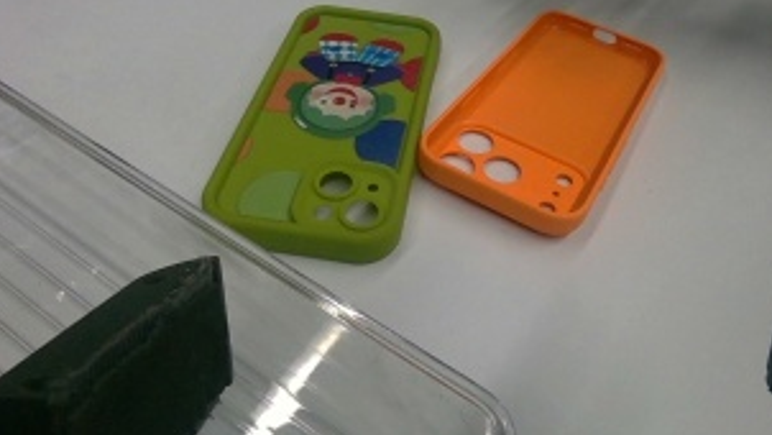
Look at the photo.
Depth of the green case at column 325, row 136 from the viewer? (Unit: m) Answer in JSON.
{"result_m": 0.234}

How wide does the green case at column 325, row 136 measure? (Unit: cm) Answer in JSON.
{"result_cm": 7.6}

